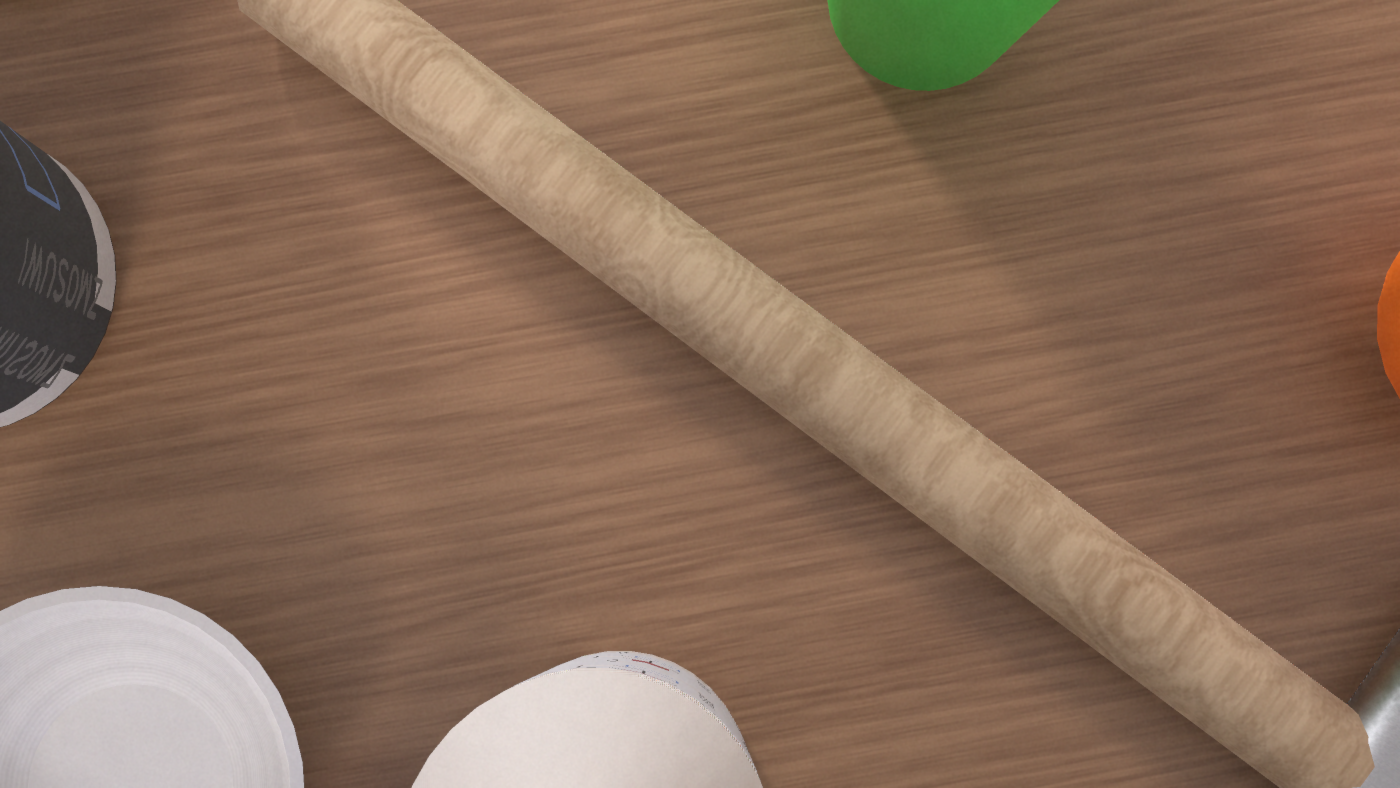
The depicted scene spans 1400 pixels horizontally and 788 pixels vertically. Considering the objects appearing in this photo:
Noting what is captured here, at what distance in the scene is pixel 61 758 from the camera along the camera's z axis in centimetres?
41.7

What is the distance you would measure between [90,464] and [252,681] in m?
0.074

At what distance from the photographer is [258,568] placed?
0.426 meters

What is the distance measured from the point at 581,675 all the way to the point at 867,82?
0.676 feet

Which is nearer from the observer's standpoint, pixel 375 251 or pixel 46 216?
pixel 46 216

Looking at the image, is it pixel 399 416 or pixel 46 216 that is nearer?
pixel 46 216

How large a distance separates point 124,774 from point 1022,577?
0.215 metres

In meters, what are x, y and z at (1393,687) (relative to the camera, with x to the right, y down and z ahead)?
(0.158, 0.067, 0.404)

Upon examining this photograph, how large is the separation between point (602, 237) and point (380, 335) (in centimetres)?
6.3

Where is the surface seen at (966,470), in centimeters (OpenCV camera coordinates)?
(6.1, 1.7, 40.5)

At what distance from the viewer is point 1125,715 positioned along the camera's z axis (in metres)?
0.424

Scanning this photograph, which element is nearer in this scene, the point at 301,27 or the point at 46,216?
the point at 46,216

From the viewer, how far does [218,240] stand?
43.6 centimetres

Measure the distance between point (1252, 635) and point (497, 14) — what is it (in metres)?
0.236

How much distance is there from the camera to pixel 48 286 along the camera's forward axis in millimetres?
387

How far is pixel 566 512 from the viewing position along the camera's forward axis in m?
0.428

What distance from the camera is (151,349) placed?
1.419 feet

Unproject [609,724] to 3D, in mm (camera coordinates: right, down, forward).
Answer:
(-14, 51, 273)

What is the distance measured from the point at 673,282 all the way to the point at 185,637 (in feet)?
0.453

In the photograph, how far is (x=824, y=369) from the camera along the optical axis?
1.336 feet

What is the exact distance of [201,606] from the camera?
1.395 ft
